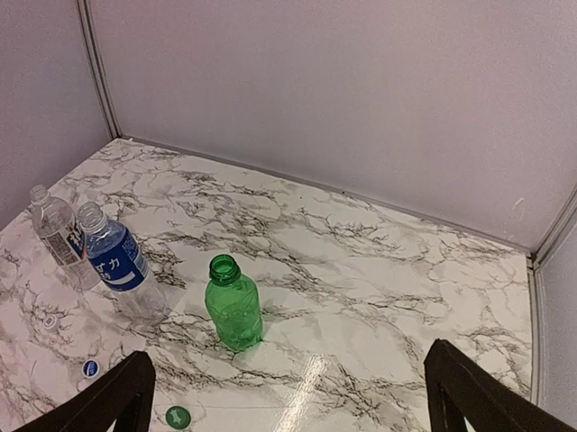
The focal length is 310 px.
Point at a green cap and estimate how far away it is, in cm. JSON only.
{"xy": [177, 416], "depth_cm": 30.4}
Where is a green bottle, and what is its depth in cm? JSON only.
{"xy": [231, 296], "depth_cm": 30.7}
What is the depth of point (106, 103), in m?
0.810
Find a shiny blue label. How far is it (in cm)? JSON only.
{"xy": [121, 267], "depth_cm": 31.6}
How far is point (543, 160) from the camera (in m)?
0.402
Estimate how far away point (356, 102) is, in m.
0.514
